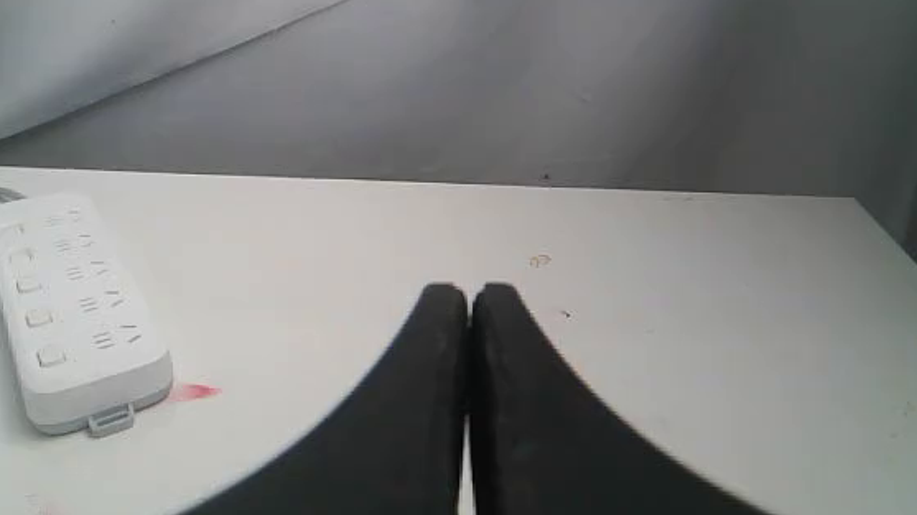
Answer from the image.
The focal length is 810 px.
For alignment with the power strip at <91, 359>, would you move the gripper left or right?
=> left
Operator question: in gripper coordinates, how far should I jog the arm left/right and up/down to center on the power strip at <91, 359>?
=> left: 20 centimetres, down: 18 centimetres
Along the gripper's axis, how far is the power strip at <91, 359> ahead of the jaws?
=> about 27 centimetres
